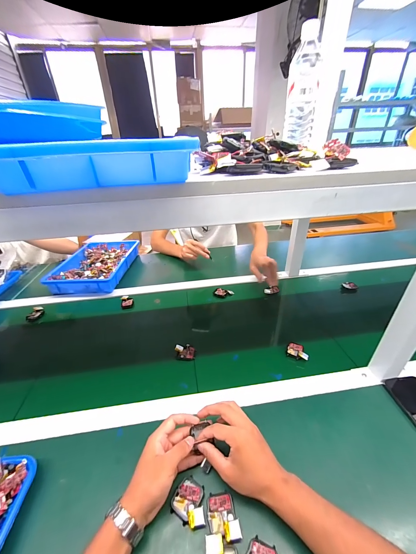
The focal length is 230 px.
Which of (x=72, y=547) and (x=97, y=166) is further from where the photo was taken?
(x=72, y=547)

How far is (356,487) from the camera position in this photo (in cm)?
34.7

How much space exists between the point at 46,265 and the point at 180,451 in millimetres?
969

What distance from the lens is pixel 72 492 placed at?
1.157 ft

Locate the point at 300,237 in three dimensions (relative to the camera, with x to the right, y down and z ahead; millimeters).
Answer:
(309, -133, 761)

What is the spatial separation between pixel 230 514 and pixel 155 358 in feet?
1.084

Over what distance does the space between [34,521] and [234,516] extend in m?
0.281

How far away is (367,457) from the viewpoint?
37.5 centimetres

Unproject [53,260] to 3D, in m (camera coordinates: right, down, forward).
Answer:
(-0.730, -0.079, 1.079)

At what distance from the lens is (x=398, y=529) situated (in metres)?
0.307

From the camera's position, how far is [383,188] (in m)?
0.307

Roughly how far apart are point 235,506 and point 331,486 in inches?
6.11

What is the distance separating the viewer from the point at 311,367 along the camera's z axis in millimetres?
525

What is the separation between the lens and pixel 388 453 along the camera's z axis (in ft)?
1.239

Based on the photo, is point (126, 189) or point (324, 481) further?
point (324, 481)

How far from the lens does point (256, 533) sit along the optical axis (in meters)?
0.306

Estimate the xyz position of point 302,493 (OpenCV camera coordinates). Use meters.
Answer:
(0.122, 0.281, 0.296)

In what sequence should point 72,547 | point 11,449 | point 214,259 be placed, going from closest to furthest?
point 72,547 → point 11,449 → point 214,259

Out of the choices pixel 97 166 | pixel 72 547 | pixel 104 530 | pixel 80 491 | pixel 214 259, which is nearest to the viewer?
pixel 97 166

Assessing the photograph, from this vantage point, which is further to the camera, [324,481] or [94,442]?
[94,442]

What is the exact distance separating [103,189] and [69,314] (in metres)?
0.621

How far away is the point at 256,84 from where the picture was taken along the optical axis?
7.220ft

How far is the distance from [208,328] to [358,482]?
2.791 feet
